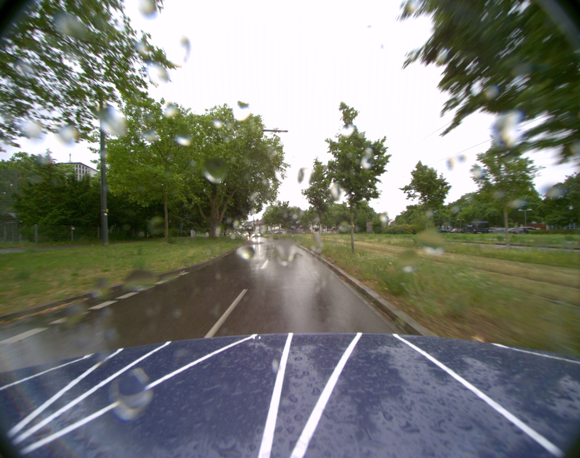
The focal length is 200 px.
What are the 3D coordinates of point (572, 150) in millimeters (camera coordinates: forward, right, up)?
(1959, 2711, 775)

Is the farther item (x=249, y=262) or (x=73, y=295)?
(x=249, y=262)

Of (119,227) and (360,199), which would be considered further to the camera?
(119,227)

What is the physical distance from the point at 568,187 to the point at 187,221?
64413mm

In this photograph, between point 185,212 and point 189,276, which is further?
point 185,212

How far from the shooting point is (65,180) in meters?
17.8

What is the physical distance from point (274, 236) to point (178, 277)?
32859 millimetres

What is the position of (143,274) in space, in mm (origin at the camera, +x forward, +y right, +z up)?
(7749, -5629, -1651)

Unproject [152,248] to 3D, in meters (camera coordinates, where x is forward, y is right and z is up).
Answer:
(14.49, -9.88, -1.19)

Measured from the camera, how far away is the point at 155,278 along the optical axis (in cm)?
751

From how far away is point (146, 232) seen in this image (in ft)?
95.1

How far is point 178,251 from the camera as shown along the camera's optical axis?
14.2 m

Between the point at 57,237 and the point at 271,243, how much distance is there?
746 inches

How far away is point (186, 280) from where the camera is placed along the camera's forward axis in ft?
24.8

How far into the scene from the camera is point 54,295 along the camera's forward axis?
5.35 metres

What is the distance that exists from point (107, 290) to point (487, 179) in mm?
19480

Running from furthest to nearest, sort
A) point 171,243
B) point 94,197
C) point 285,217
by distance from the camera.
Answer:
point 285,217 → point 94,197 → point 171,243

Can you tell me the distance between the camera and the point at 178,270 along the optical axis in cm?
895

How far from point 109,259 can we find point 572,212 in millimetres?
52179

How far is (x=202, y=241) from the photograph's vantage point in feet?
76.1

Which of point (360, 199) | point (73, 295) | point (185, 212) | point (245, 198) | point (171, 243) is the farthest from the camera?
point (185, 212)

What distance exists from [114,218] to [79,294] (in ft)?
66.5

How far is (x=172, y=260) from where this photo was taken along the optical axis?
10857 mm
